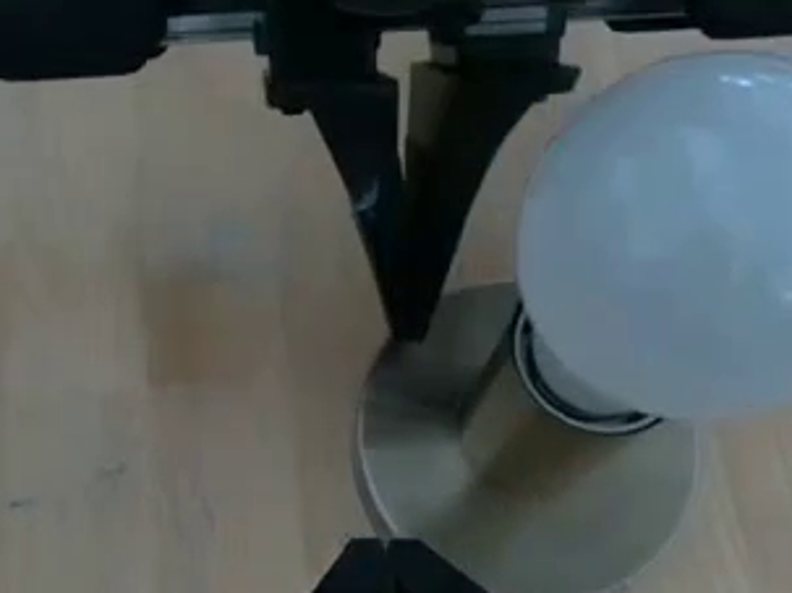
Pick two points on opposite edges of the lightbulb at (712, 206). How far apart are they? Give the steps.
Physical span ~ 5.5 cm
Edge pixels: (712, 56), (712, 419)
Span in pixels = 419 - 56 = 363 px
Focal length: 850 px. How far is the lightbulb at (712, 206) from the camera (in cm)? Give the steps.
Depth = focal length * physical span / span in pixels = 850 * 5.5 / 363 = 12.9 cm
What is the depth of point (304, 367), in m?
0.273
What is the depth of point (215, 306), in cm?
28.1
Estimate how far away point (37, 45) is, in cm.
18.3
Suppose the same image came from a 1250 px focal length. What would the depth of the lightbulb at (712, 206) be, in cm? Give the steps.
Depth = focal length * physical span / span in pixels = 1250 * 5.5 / 363 = 18.9 cm
